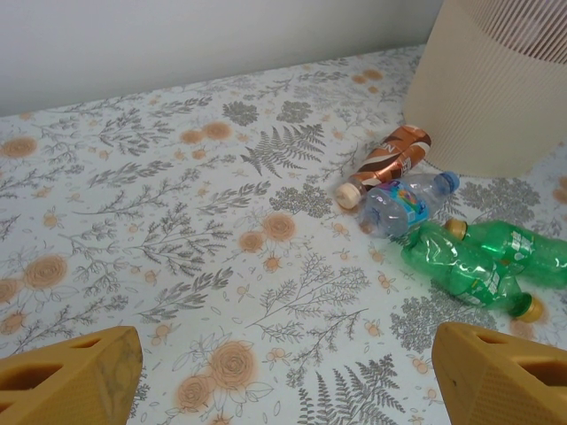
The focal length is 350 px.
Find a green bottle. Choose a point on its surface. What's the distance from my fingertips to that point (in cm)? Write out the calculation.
Where the fingertips would meet: at (286, 342), depth ≈ 9.3 cm
Green bottle: at (459, 267), depth ≈ 37.9 cm
Forward = object depth - fingertip depth = 37.9 - 9.3 = 28.6 cm
Right of the fingertips ≈ 19.5 cm
Down from the fingertips ≈ 2.6 cm
Total distance = √(forward² + right² + down²) = √(28.6² + 19.5² + 2.6²) = 34.7 cm
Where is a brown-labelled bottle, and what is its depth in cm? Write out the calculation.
Pixel: (404, 148)
Opposite edges: (369, 153), (391, 179)
Size in pixels = √((391 - 369)² + (179 - 153)²) = 34 px
True size ≈ 4.7 cm
Distance from the camera = focal length × true size / size in pixels = 350 × 4.7 / 34 = 48.4 cm
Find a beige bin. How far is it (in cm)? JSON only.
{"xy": [487, 95], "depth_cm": 44.2}
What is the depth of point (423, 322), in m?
0.392
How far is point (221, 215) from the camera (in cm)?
44.1
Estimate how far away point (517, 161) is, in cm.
53.2
